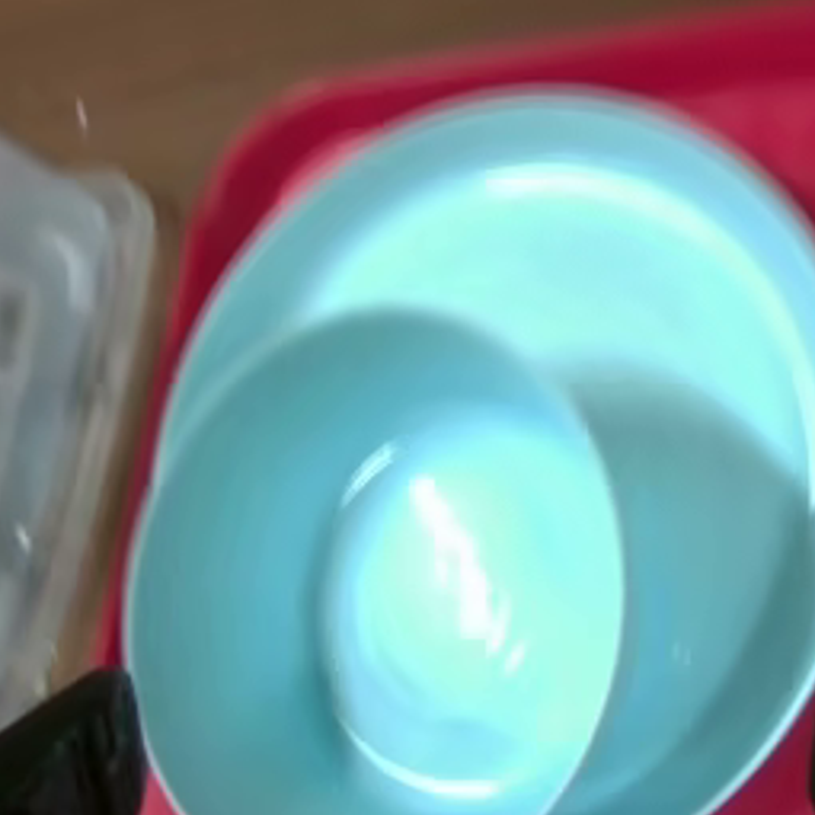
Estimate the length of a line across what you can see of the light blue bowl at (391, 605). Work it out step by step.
True size ≈ 11.2 cm
Opposite edges: (129, 613), (621, 613)
Apparent size = 621 - 129 = 492 px
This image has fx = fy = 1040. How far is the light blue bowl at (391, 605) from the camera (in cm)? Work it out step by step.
Depth = focal length · true size / apparent size = 1040 · 11.2 / 492 = 23.7 cm
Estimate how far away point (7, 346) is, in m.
0.31
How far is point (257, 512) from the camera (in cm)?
25.9
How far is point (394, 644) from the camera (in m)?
0.25
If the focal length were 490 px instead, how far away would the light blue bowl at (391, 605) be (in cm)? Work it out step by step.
Depth = focal length · true size / apparent size = 490 · 11.2 / 492 = 11.2 cm
